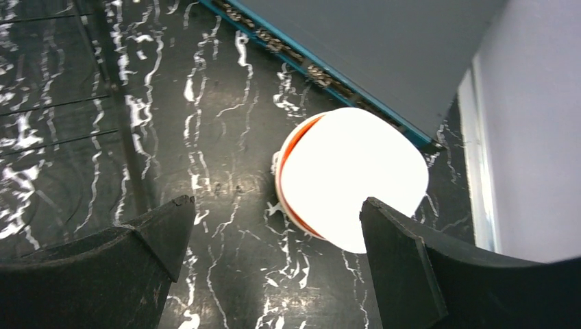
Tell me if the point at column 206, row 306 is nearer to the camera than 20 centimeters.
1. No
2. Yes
1
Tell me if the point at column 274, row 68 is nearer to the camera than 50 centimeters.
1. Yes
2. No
1
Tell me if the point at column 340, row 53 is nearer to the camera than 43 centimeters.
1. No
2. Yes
2
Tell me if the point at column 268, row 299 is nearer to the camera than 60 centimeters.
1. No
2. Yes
2
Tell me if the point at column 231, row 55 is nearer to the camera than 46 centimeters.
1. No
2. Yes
2
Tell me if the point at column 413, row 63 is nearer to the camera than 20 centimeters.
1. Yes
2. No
2
